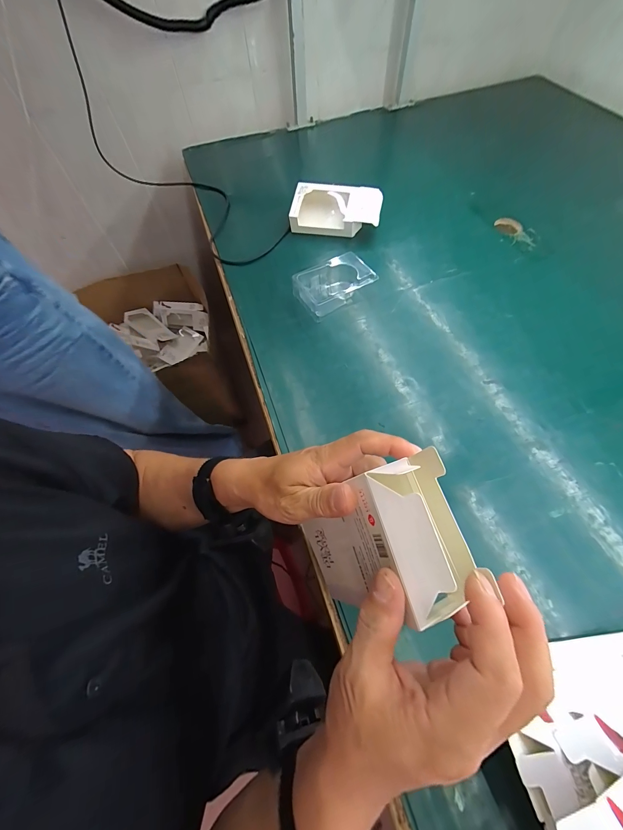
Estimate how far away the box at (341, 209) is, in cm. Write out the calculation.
Endpoints: (290, 206), (380, 212)
Real size ~ 18.7 cm
Size in the image = sqrt((380 - 290)**2 + (212 - 206)**2) = 90 px
Focal length ~ 310 px
Distance = focal length * real size / size in the image = 310 * 18.7 / 90 = 64.4 cm
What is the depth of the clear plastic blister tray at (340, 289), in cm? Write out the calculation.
Endpoints: (300, 302), (366, 264)
Real size ~ 14.0 cm
Size in the image = sqrt((366 - 300)**2 + (302 - 264)**2) = 76 px
Distance = focal length * real size / size in the image = 310 * 14.0 / 76 = 57.1 cm
